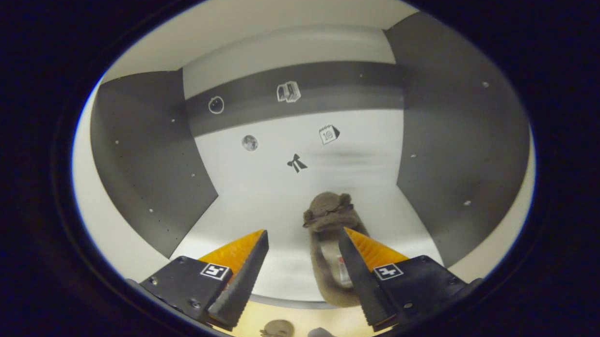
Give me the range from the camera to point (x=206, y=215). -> 32.1 centimeters.
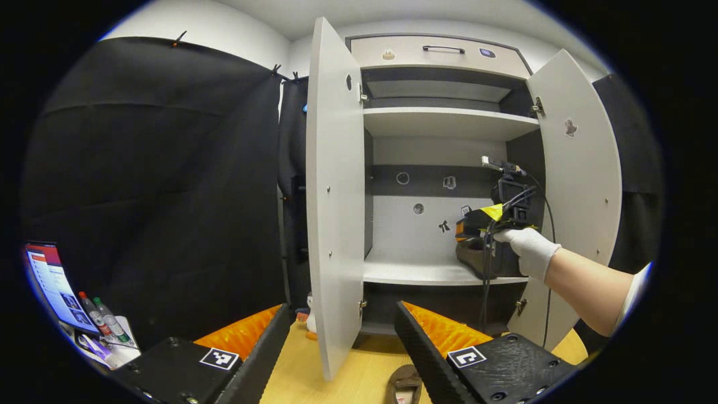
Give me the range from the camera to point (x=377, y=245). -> 73.3 centimeters.
